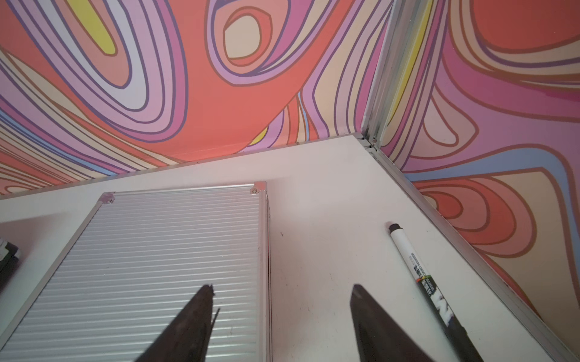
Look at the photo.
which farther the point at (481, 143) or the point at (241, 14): the point at (241, 14)
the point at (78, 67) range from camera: 30.0cm
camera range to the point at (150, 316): 16.4cm
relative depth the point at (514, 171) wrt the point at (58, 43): -4.6cm
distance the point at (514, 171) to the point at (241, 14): 40.4cm
